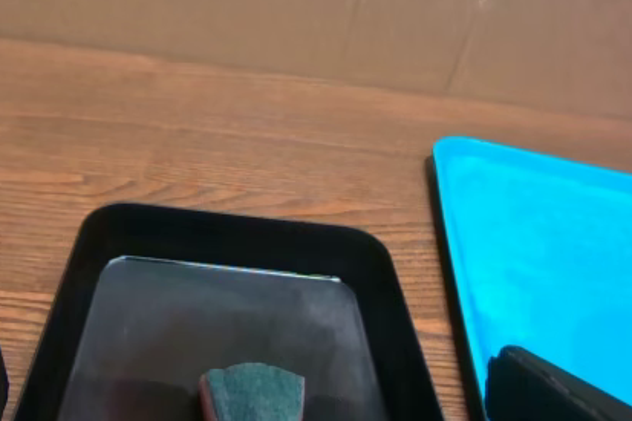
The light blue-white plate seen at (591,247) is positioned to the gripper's right.
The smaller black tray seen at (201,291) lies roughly 218 mm from the fingertips.
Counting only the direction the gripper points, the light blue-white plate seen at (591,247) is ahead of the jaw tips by 277 mm.
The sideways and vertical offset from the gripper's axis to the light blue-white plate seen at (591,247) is 285 mm right and 148 mm down.
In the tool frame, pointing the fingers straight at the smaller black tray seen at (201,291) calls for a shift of 28 mm left and 119 mm down.
